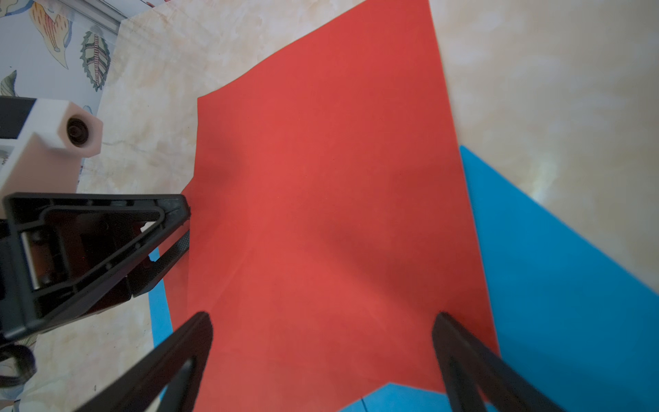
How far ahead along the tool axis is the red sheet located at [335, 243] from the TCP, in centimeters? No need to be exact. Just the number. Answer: 4
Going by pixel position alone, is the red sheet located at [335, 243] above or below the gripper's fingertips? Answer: above
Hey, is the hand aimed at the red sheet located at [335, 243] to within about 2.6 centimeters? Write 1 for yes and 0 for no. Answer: 1
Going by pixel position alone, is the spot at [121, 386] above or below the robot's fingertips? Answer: below
